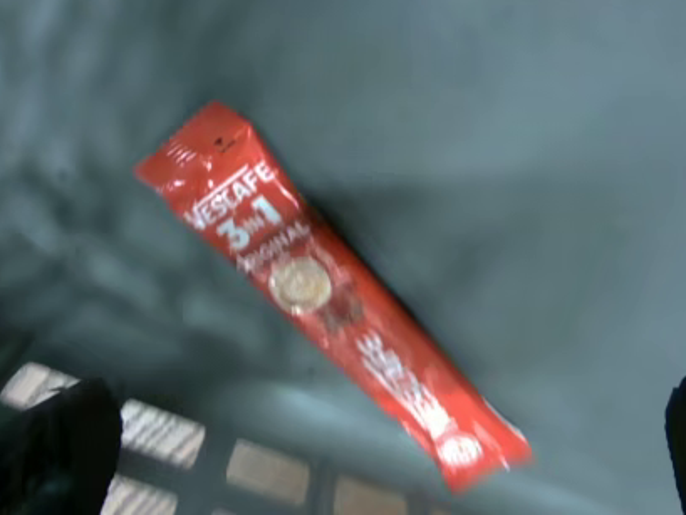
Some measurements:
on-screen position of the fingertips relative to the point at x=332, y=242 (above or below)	below
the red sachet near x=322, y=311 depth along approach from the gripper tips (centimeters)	6.1
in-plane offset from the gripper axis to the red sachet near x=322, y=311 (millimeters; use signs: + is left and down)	[21, 24]
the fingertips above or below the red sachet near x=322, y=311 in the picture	below
